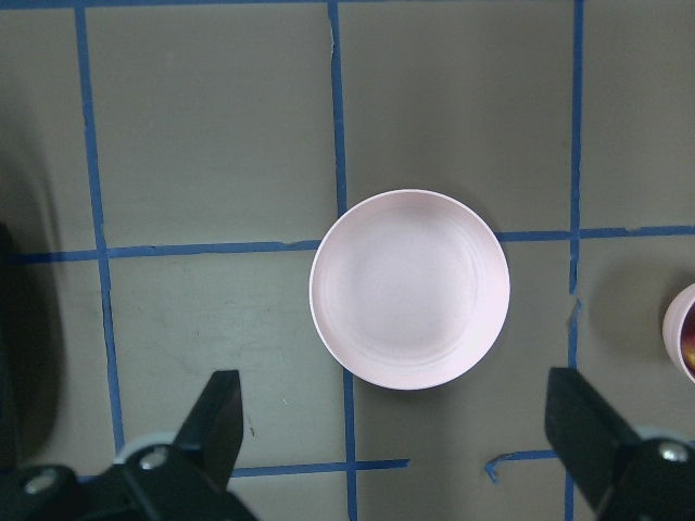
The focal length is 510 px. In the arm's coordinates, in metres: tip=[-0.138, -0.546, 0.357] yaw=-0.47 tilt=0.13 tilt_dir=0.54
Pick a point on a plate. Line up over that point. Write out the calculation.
Plate: pixel (408, 281)
Going straight down, the gripper lands at: (351, 264)
Gap right in the picture ≈ 0.058 m
Gap up in the picture ≈ -0.020 m
Picture right, in the arm's axes = (cos(yaw), sin(yaw)) = (cos(-0.47), sin(-0.47)) = (0.892, -0.453)
Picture up, in the arm's axes = (-sin(yaw), cos(yaw)) = (0.453, 0.892)
Move = gap right × picture right + gap up × picture up = 0.058 × (0.892, -0.453) + (-0.020) × (0.453, 0.892) = (0.043, -0.044) m
New position = tip + move = (-0.138, -0.546) + (0.043, -0.044) = (-0.095, -0.590) m
Distance to move = √(0.043² + (-0.044)²) = 0.062 m
Lined up before the move (within 0.02 m)? 0.062 ≥ 0.02, so no
